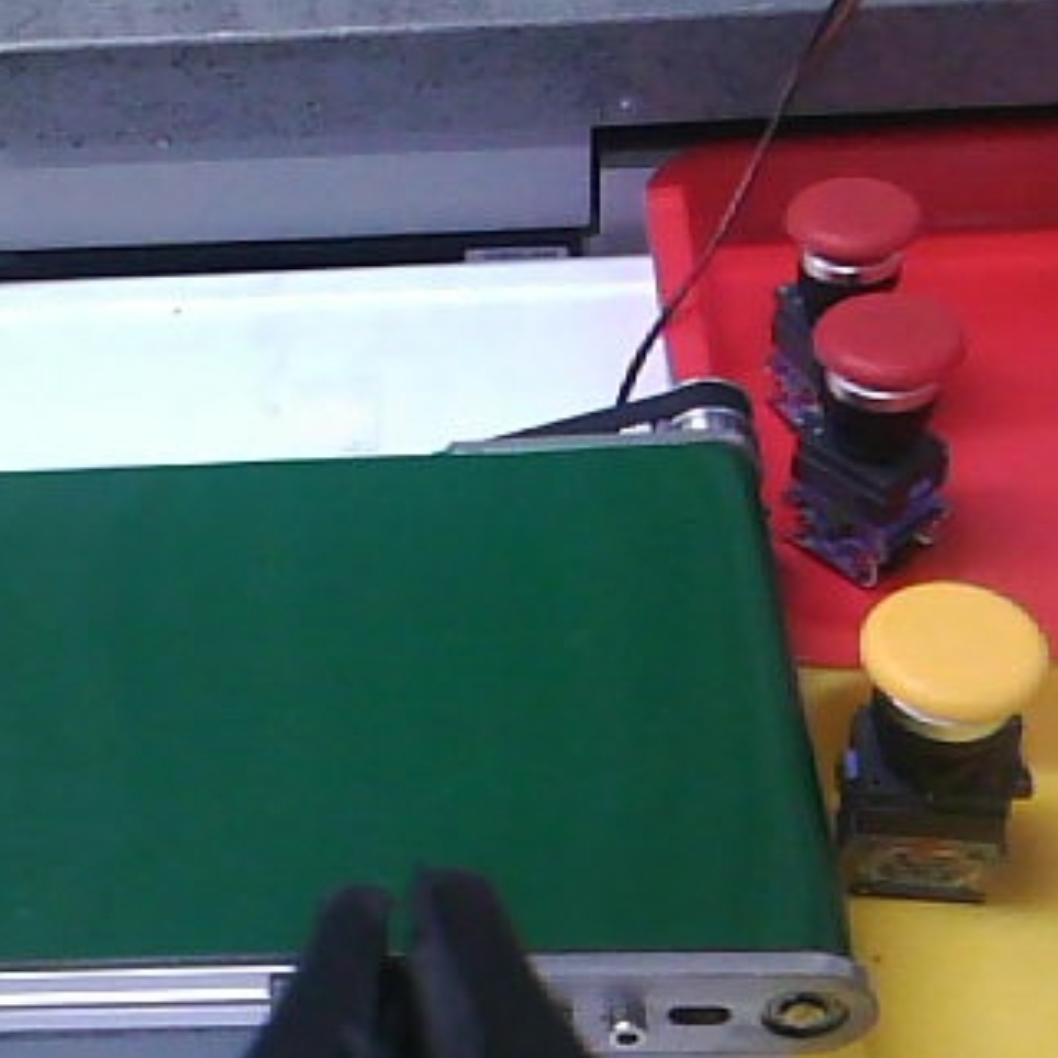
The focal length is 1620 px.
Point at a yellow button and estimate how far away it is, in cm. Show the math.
Position in the image: (950, 650)
Opposite edges: (870, 611), (1032, 692)
Span in the image = sqrt((1032 - 870)**2 + (692 - 611)**2) = 181 px
Actual span ~ 3.7 cm
Depth = focal length * actual span / span in the image = 1620 * 3.7 / 181 = 33.1 cm
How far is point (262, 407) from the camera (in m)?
0.549
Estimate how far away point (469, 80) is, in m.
0.540
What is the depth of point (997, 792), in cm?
35.6
